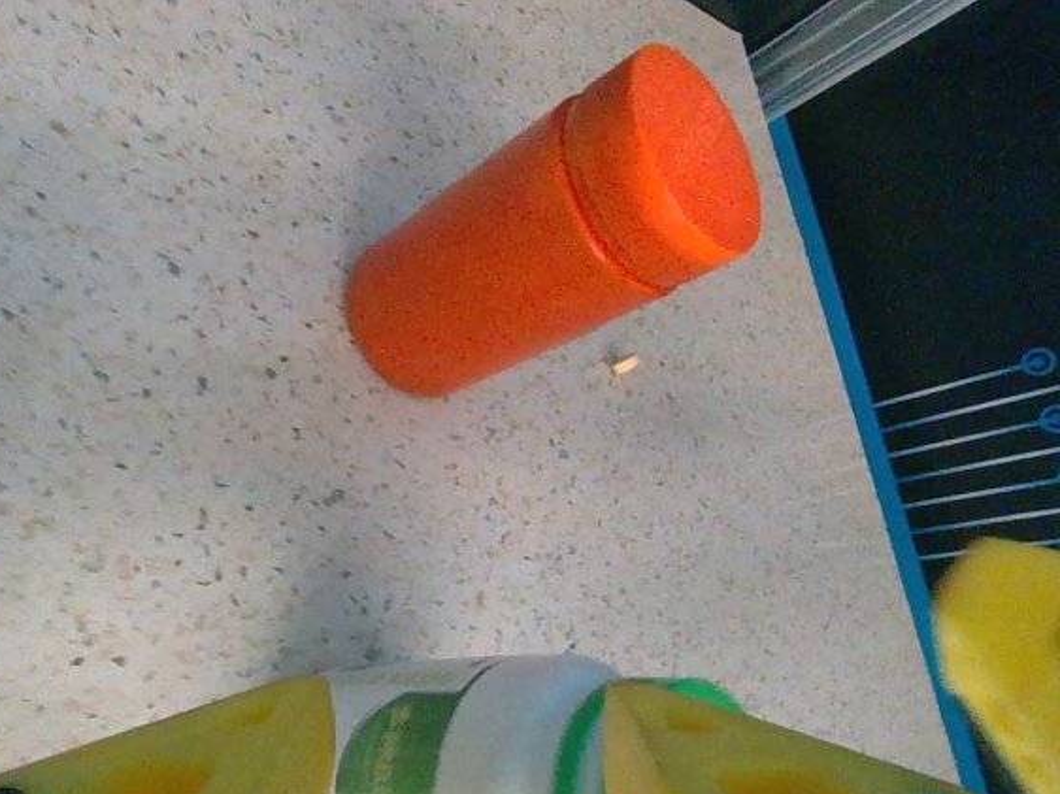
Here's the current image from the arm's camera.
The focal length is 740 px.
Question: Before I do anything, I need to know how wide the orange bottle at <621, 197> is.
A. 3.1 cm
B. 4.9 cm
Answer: B

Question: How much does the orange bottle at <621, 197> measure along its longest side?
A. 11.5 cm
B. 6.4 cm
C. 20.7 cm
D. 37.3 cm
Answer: A

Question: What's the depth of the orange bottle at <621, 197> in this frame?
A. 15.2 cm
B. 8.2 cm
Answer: A

